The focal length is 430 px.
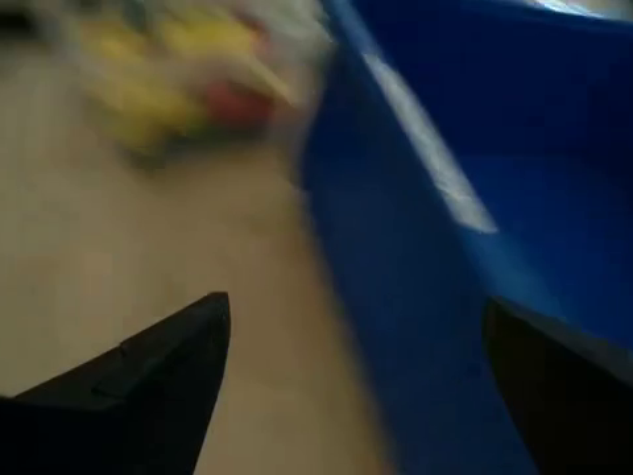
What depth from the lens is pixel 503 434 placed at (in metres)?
0.203

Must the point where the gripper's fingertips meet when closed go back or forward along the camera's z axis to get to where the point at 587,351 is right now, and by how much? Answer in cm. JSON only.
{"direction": "back", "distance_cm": 3.7}

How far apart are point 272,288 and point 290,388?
103 mm

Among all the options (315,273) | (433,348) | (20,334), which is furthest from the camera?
(315,273)

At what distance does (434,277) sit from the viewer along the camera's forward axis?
23.8 centimetres

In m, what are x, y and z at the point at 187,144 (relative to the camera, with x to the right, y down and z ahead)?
(-0.158, -0.114, 0.524)

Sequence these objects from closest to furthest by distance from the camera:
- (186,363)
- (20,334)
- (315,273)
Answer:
(186,363)
(20,334)
(315,273)

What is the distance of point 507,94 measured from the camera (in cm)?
45.9

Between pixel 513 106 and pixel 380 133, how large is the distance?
0.916ft

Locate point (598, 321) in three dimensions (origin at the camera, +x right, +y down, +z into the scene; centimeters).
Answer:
(26.2, 7.8, 39.3)

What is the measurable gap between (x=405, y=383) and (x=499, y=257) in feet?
0.436

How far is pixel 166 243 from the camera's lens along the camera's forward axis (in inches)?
17.65

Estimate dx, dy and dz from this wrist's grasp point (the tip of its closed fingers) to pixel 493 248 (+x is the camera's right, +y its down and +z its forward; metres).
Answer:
(0.075, -0.014, 0.096)

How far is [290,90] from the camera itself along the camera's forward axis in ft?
1.806

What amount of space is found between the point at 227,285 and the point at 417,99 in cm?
27.1

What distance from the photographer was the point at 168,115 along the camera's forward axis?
0.477m

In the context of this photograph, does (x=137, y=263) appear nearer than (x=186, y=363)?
No

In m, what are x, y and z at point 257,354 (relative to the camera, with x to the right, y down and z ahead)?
(-0.056, 0.111, 0.404)

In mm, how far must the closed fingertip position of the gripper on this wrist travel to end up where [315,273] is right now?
356

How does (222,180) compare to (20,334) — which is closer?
(20,334)

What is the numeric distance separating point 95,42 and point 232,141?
0.185 metres

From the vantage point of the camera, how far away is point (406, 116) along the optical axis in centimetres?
24.5

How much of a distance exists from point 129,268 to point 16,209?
13.7cm

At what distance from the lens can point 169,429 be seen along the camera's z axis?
0.244 feet

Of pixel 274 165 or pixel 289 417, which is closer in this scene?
pixel 289 417

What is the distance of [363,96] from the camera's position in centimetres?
28.6

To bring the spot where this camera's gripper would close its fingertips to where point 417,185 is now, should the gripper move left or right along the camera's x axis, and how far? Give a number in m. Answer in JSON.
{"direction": "right", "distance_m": 0.046}
